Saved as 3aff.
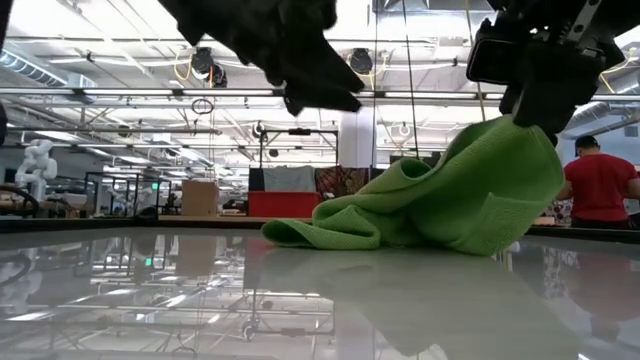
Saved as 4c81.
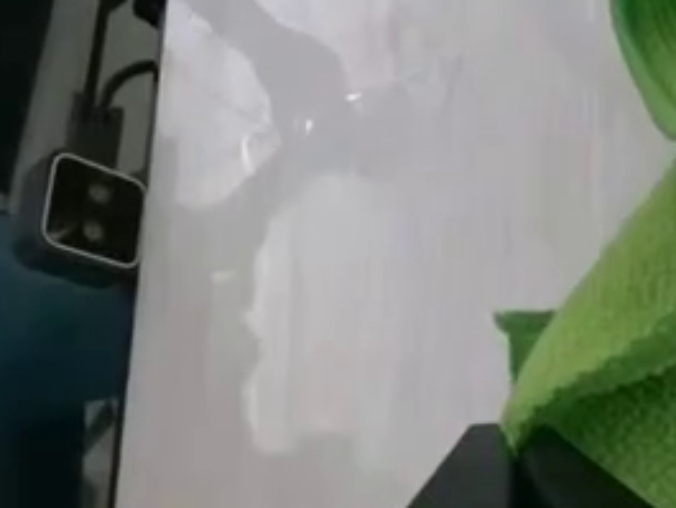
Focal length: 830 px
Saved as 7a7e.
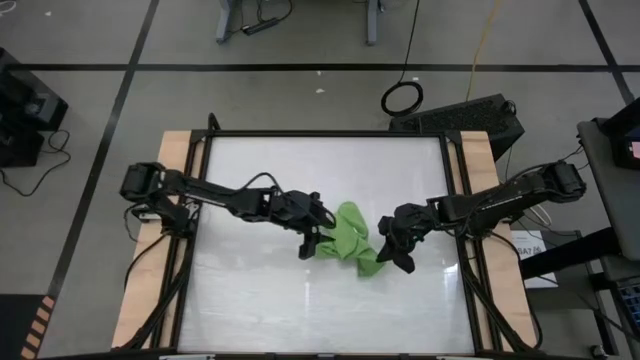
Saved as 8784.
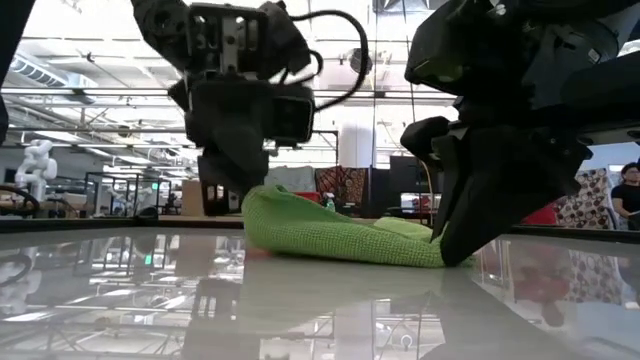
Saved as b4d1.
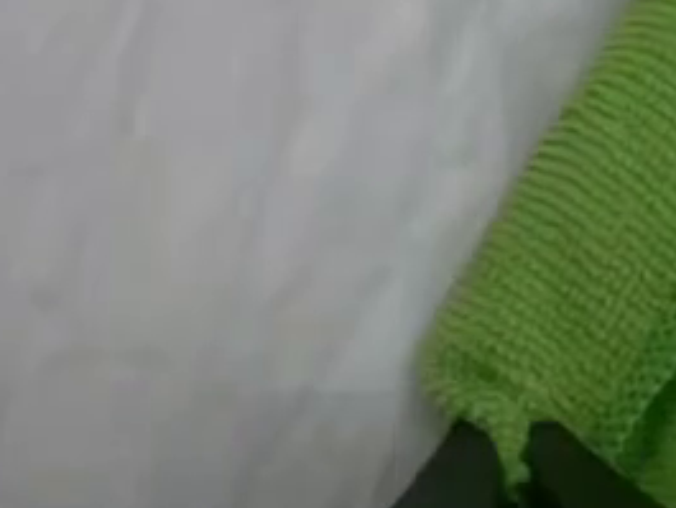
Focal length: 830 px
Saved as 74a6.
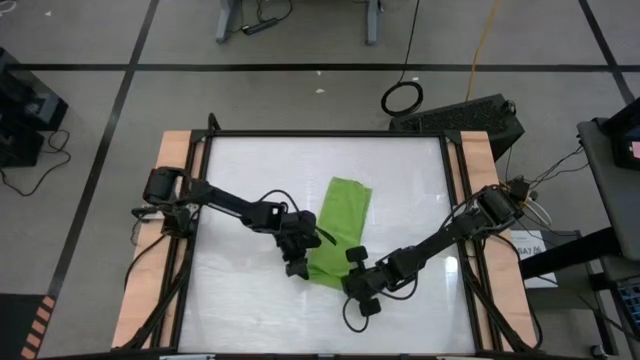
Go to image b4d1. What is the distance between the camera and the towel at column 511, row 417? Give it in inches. 4.1
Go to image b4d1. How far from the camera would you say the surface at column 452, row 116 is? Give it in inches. 4.8
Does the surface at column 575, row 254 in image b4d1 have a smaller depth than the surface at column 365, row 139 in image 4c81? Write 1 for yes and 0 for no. 1
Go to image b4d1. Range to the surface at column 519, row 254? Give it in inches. 4.4
